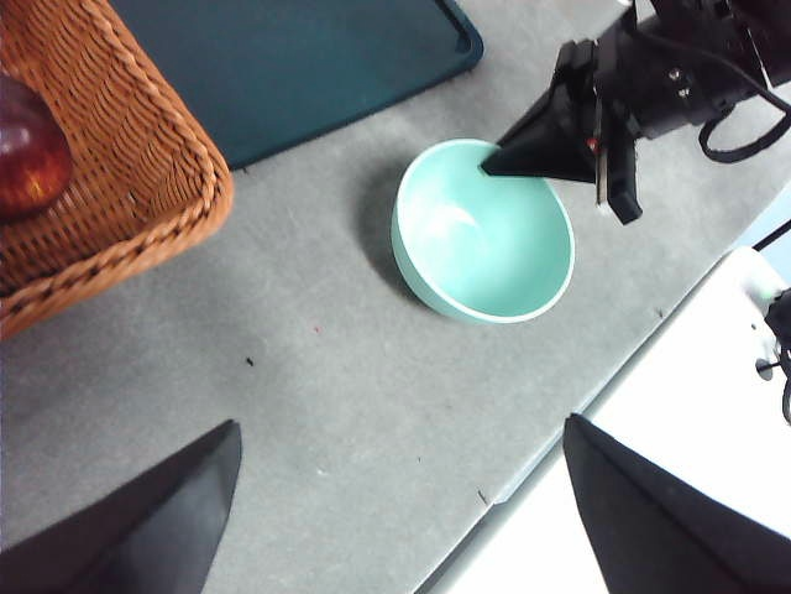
<question>After a quarter turn to the right, which edge would the dark red fruit at (25, 154) be closer to, the bottom or top?
A) top B) bottom</question>
<answer>A)</answer>
<question>To group a napkin with the dark red fruit at (25, 154), which side of the photo, left or right, should it be placed on?
A) right B) left</question>
<answer>B)</answer>
